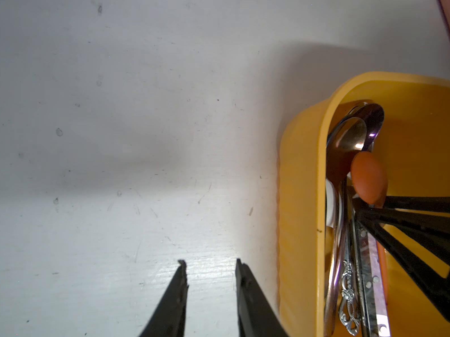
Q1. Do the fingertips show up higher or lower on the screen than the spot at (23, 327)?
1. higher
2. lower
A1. 1. higher

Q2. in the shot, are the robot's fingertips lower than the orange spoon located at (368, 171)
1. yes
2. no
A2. 1. yes

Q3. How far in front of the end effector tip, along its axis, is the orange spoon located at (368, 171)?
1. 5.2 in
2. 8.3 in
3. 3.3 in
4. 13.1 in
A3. 3. 3.3 in

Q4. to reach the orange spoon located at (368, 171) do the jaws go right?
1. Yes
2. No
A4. 1. Yes

